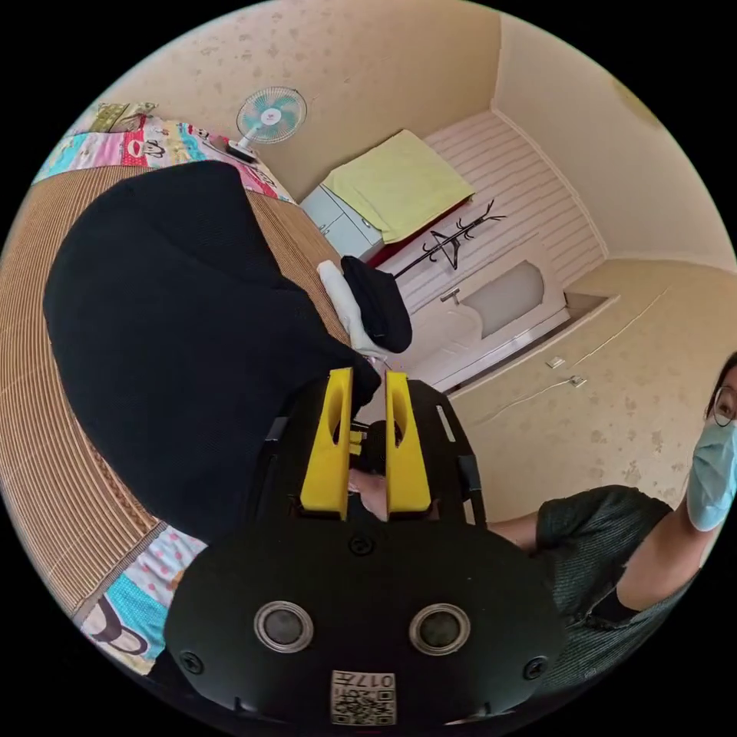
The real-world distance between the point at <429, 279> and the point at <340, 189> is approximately 4.3 feet.
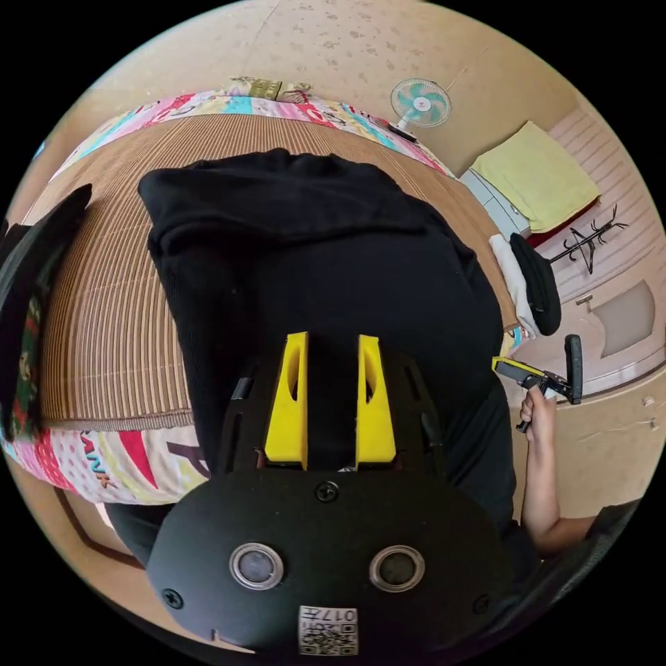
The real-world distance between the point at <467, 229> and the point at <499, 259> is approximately 0.6 feet.
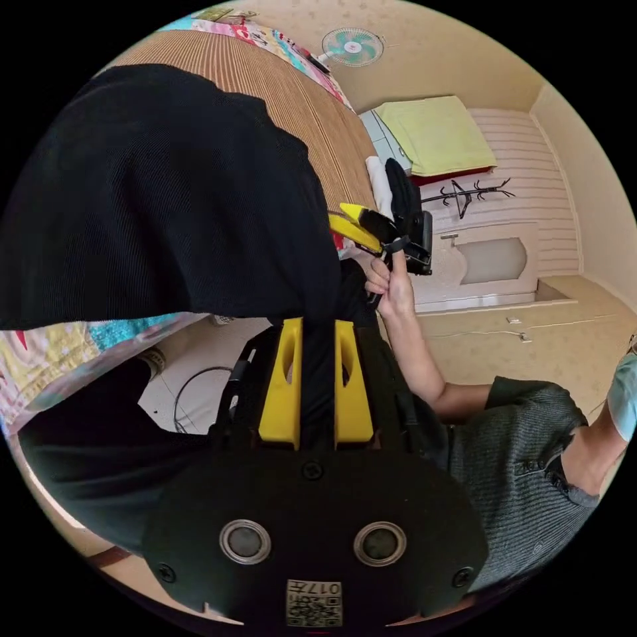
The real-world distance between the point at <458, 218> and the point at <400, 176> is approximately 5.4 feet.
